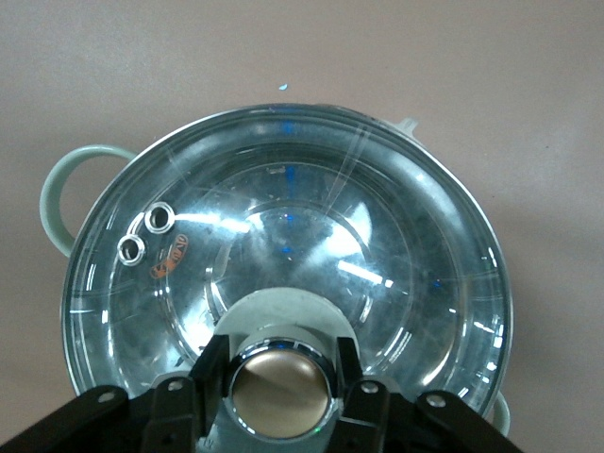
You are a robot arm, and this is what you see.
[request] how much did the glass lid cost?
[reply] can't tell from the photo
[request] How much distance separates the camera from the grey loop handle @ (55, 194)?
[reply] 20.0cm.
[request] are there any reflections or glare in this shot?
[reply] yes, bright light is glaring off the glass in several spots.
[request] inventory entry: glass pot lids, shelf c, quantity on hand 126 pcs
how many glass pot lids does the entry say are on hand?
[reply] 126 pcs
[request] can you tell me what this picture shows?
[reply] it's a view from above of a pot with pale green handles and a clear glass lid on a plain brownish surface, with black gripper fingers on either side of the lid's knob.
